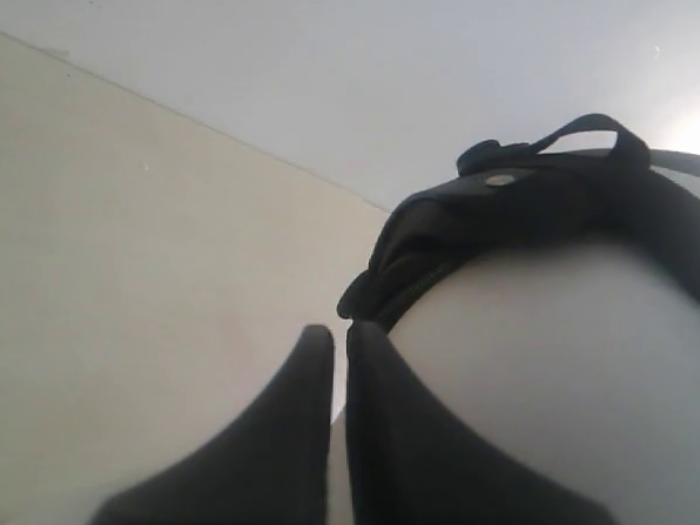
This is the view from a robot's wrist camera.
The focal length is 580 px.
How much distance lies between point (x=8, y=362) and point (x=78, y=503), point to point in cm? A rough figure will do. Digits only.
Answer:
9
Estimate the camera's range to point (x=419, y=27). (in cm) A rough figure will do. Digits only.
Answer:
57
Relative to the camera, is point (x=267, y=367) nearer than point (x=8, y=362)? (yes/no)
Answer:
No.
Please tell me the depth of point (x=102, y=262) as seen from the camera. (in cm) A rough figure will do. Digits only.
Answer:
43
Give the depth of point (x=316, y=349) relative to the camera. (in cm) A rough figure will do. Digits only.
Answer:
10
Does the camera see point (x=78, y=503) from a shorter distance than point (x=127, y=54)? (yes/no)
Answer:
Yes.
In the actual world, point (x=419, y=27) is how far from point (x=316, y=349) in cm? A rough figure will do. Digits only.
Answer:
54
